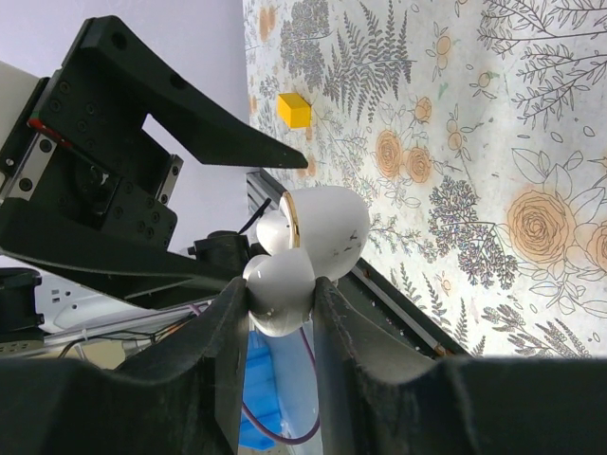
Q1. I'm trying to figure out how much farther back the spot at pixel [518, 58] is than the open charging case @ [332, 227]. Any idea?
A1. ~7.9 cm.

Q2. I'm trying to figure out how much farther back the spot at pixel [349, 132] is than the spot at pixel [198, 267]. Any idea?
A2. ~21.0 cm.

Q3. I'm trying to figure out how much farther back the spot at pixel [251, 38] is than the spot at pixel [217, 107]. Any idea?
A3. ~44.1 cm.

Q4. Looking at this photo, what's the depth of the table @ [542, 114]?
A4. ~21.0 cm.

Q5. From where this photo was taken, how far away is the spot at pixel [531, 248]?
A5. ~22.9 cm.

